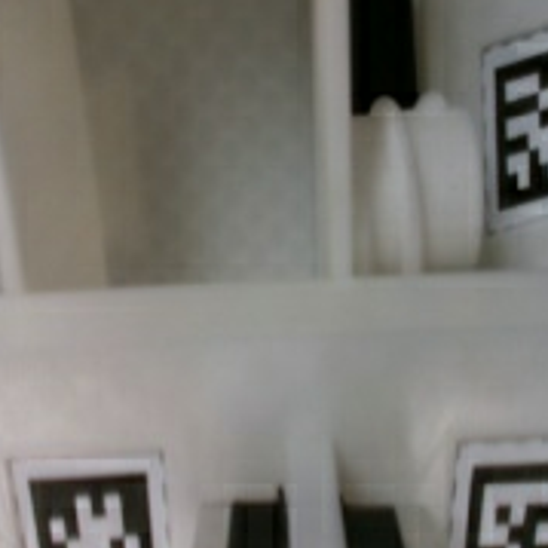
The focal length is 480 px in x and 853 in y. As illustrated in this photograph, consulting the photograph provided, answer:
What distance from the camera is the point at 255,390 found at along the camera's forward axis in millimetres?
71

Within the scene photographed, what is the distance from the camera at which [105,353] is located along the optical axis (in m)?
0.070

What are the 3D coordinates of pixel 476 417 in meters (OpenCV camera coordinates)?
(0.030, 0.012, 0.072)

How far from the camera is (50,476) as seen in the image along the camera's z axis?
75mm

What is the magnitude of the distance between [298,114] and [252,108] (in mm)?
12

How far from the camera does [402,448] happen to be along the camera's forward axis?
73 millimetres

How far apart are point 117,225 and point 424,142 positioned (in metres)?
0.083

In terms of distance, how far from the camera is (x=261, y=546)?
6.9 cm

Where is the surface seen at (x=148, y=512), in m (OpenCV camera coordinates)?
(-0.020, 0.021, 0.076)

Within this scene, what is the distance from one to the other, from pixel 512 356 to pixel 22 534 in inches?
3.01

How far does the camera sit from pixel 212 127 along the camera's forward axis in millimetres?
125

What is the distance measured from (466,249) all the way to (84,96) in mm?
94

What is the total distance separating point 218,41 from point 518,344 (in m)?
0.080

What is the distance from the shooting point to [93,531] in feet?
0.252

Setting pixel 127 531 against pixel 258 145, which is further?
pixel 258 145

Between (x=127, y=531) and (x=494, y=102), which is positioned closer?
(x=127, y=531)

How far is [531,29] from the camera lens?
0.116m

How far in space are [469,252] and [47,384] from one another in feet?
0.226

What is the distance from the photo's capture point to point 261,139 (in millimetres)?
125

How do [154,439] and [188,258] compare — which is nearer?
[154,439]

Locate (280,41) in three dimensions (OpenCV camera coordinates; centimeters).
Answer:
(0.2, -3.2, 12.0)
